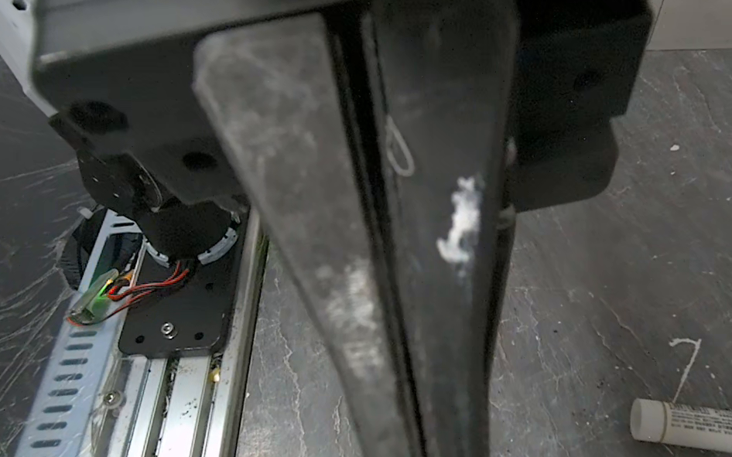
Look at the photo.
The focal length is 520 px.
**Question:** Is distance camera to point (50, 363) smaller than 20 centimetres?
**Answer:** No

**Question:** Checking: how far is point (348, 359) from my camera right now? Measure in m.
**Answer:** 0.07 metres

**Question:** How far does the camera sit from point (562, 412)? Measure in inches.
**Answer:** 13 inches

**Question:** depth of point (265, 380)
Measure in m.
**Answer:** 0.38 metres

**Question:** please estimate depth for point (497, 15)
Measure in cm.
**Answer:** 8 centimetres

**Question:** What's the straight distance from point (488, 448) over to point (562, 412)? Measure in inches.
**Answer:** 12 inches

